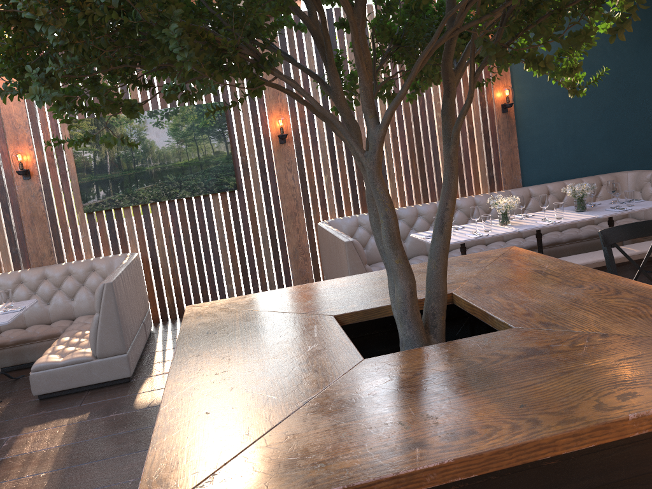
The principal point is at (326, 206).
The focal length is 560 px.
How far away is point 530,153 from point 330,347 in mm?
5827

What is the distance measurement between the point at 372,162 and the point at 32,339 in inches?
189

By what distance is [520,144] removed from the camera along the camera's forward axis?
6999 mm

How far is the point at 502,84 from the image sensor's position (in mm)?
6847

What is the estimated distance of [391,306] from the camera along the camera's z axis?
2325 millimetres

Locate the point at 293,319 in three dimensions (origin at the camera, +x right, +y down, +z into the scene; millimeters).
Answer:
(-134, 464, 2304)

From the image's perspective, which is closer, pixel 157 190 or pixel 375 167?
pixel 375 167

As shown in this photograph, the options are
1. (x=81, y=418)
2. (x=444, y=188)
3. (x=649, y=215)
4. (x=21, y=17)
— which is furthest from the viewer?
(x=649, y=215)

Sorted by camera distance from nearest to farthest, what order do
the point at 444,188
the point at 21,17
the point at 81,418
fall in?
the point at 21,17
the point at 444,188
the point at 81,418

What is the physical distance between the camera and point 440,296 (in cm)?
204

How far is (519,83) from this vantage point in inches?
273

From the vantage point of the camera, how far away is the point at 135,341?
196 inches

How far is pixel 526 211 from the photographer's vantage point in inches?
266

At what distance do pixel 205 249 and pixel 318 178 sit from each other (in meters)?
1.51

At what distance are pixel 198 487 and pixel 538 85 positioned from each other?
6809mm

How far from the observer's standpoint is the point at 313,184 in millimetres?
6532

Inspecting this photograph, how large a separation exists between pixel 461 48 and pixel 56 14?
1604 millimetres

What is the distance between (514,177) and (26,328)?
5746 mm

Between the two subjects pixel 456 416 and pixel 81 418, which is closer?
pixel 456 416

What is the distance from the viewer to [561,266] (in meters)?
2.53

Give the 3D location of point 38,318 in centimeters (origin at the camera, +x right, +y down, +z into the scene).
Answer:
(-295, 114, 578)

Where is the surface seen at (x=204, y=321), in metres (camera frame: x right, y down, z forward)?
(-0.53, 0.50, 2.46)

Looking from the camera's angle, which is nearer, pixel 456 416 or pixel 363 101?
pixel 456 416
